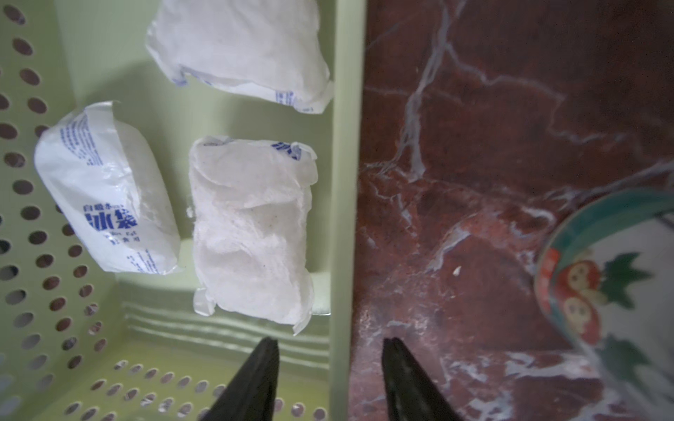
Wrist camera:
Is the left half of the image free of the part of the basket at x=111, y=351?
no
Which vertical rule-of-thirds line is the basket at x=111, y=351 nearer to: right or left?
left
